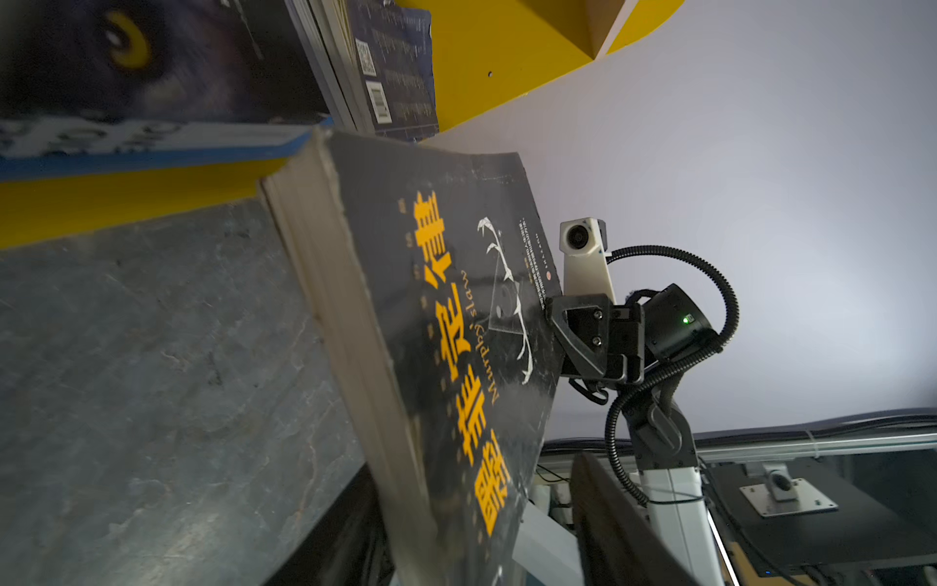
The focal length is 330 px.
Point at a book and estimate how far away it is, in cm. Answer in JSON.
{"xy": [411, 230], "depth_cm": 8.8}
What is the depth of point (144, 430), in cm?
24.7
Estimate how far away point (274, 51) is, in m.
0.189
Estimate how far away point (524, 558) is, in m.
0.411
